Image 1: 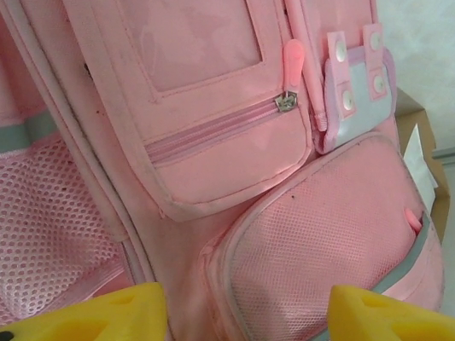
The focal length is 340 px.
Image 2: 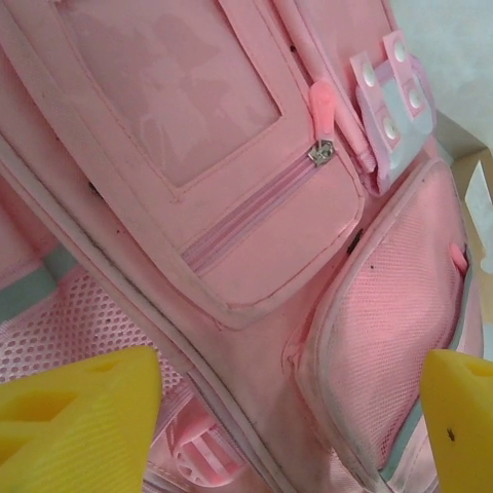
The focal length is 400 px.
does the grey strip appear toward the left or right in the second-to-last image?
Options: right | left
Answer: left
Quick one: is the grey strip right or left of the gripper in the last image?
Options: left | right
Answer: right
